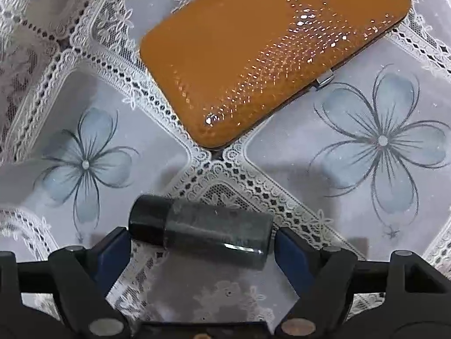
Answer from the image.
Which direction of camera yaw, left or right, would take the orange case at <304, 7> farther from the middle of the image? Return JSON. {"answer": "left"}
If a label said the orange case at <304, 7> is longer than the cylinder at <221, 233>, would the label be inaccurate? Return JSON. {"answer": "no"}
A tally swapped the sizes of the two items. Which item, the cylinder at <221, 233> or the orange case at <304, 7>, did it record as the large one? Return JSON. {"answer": "the cylinder"}
